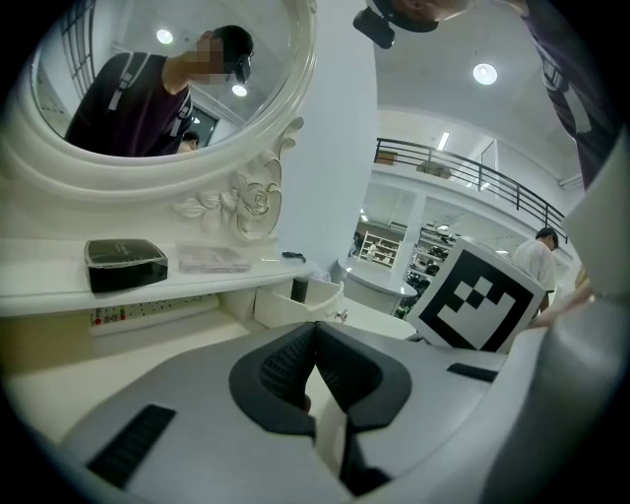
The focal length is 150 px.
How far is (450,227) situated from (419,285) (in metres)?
1.875

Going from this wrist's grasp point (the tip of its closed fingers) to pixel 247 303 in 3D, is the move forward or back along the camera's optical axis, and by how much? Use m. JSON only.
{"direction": "forward", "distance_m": 0.101}

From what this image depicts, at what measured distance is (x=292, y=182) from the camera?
1.391ft

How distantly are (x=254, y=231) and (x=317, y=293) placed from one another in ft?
0.629

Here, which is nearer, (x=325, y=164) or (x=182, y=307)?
(x=182, y=307)

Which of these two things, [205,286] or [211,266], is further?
[211,266]

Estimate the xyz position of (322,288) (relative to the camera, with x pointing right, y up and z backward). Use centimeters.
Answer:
(1.9, -8.4, -31.9)

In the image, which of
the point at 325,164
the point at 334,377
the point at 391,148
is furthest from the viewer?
the point at 391,148

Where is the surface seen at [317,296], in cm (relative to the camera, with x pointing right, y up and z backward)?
(0.8, -10.2, -32.0)

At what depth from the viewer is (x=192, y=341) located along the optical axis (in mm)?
135

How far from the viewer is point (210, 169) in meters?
0.173

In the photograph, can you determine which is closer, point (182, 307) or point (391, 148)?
point (182, 307)

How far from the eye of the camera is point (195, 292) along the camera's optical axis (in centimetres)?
11.1

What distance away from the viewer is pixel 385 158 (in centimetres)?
320.7

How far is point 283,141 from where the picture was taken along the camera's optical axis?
27.9 cm

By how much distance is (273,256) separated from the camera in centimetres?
29.0

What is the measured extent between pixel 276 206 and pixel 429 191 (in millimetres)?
3827

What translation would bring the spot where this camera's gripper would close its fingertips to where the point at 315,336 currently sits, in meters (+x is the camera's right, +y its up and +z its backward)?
(-0.007, -0.007, 0.013)

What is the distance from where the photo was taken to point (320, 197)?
2.013 feet

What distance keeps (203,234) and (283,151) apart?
0.800 feet

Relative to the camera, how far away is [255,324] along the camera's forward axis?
0.211 m

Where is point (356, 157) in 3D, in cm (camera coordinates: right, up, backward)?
(29.8, 64.5, -91.3)

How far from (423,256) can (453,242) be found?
785mm

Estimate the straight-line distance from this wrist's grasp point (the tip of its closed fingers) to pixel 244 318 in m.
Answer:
0.165

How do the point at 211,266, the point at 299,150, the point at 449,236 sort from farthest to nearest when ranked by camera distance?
the point at 449,236, the point at 299,150, the point at 211,266

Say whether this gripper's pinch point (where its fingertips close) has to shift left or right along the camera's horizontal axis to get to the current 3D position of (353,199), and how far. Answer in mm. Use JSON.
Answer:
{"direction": "right", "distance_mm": 326}

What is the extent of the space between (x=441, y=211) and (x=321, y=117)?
13.798 ft
